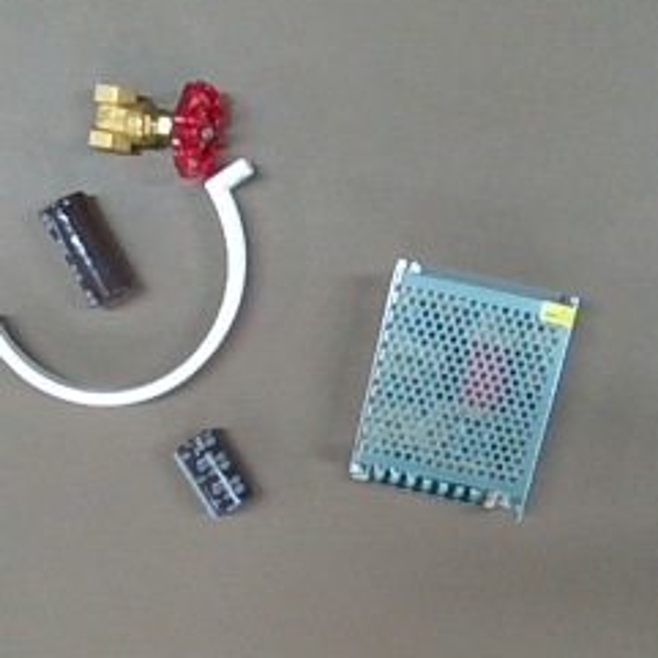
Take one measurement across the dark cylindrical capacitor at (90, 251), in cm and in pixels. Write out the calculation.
Actual size ~ 6.6 cm
Opposite edges: (60, 197), (118, 302)
Apparent size = sqrt((118 - 60)**2 + (302 - 197)**2) = 120 px
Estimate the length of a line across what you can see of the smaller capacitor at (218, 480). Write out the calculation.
Actual size ~ 5.0 cm
Opposite edges: (194, 437), (235, 511)
Apparent size = sqrt((235 - 194)**2 + (511 - 437)**2) = 85 px
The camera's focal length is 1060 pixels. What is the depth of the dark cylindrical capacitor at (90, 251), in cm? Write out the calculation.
Depth = focal length * actual size / apparent size = 1060 * 6.6 / 120 = 58.3 cm
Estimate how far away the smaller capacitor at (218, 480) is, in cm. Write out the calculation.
Depth = focal length * actual size / apparent size = 1060 * 5.0 / 85 = 62.4 cm
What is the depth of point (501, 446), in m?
0.59
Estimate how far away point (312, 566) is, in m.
0.65
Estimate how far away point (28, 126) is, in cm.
60.9
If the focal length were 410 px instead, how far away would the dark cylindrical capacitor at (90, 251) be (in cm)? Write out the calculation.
Depth = focal length * actual size / apparent size = 410 * 6.6 / 120 = 22.6 cm
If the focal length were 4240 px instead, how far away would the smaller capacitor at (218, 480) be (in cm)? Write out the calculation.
Depth = focal length * actual size / apparent size = 4240 * 5.0 / 85 = 249.4 cm
